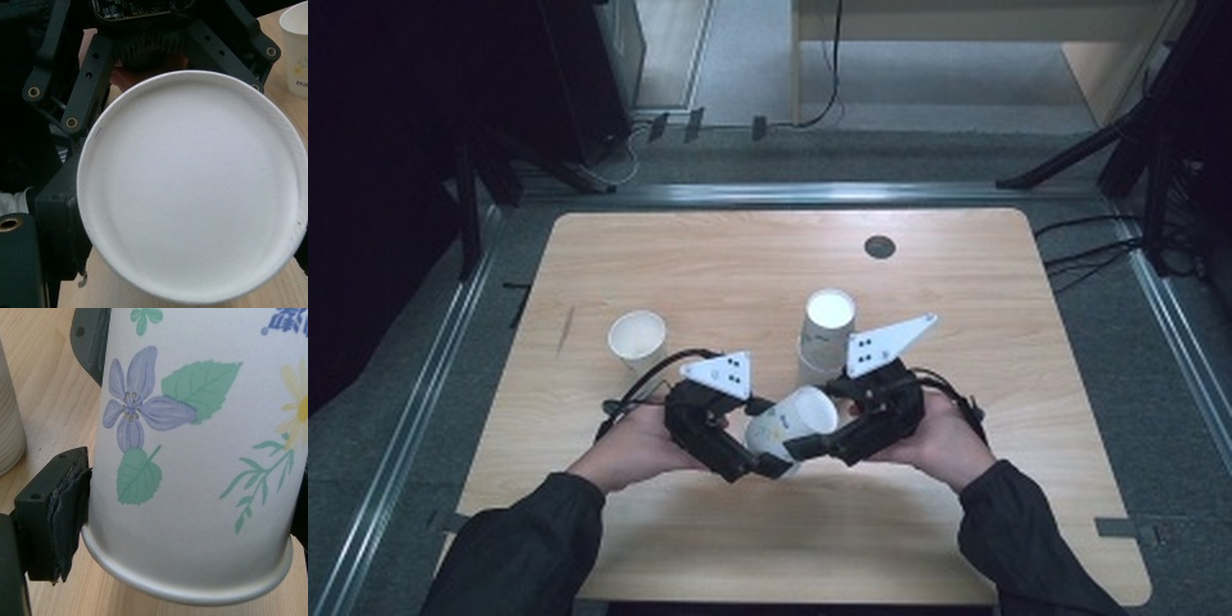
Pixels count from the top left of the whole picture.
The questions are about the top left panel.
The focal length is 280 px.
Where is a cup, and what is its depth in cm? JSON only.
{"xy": [195, 186], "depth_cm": 6.9}
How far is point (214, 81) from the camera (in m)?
0.070
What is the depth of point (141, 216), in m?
0.068
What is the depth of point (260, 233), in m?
0.067
